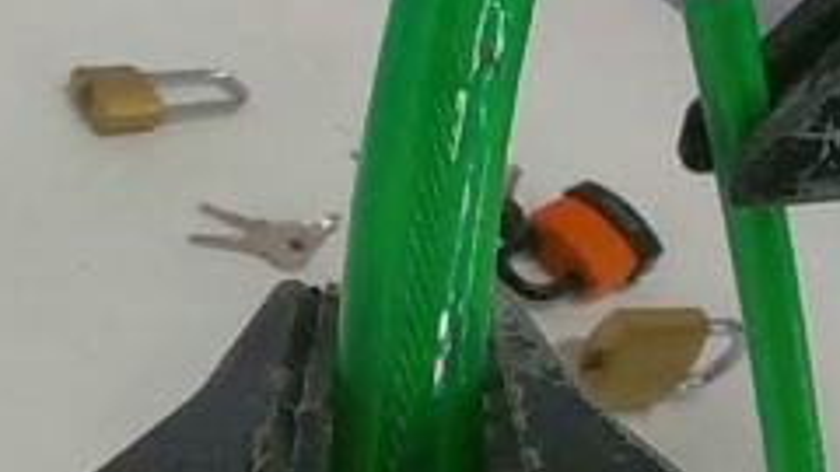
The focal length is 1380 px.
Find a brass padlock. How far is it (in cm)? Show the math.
Location: (120, 99)
Edge pixels: (71, 99), (246, 99)
Size in pixels = 246 - 71 = 175 px
True size ≈ 7.2 cm
Depth = focal length * true size / size in pixels = 1380 * 7.2 / 175 = 56.8 cm
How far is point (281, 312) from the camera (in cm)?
13.2
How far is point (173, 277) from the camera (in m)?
0.47
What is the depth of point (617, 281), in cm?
54.8
